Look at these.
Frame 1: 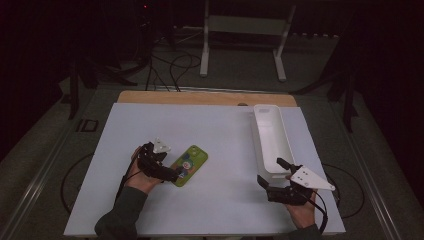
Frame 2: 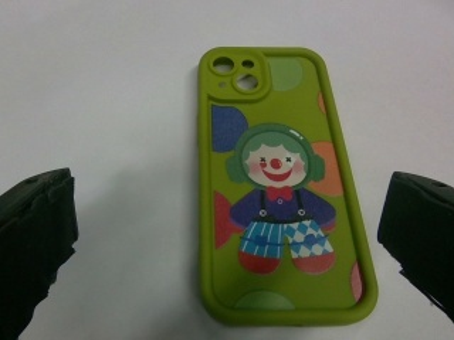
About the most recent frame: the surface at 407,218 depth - 75 mm
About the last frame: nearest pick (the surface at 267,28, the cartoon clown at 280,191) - the cartoon clown at 280,191
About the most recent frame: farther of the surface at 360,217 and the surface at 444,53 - the surface at 444,53
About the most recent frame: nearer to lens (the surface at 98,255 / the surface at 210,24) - the surface at 98,255
